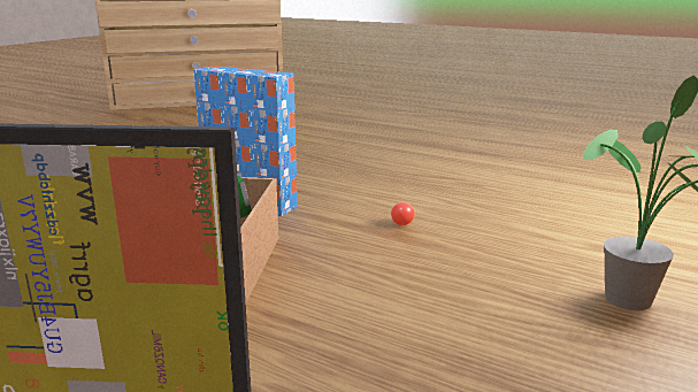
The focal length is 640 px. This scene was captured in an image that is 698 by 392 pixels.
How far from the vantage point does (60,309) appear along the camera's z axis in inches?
14.05

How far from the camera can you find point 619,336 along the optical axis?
892 mm

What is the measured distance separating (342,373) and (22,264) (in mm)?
522

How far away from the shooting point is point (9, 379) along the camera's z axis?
37.6cm

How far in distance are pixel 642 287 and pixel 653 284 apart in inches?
0.68

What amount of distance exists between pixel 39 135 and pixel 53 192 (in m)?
0.03

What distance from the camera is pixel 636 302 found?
0.95m

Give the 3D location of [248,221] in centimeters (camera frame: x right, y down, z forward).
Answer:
(-15.4, 3.9, 97.1)

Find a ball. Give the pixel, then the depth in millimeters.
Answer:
(403, 213), 1243 millimeters

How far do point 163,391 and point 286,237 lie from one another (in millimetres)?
838

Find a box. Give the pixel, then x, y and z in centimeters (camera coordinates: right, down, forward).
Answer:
(254, 122), at (-18.9, -14.6, 127.2)

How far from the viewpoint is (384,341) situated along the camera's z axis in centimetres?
87.2

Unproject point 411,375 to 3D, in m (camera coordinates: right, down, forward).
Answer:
(0.079, 0.228, 0.800)

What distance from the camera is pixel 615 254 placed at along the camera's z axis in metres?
0.94

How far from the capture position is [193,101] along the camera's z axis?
2.32 metres

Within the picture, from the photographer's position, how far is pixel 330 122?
6.899 feet
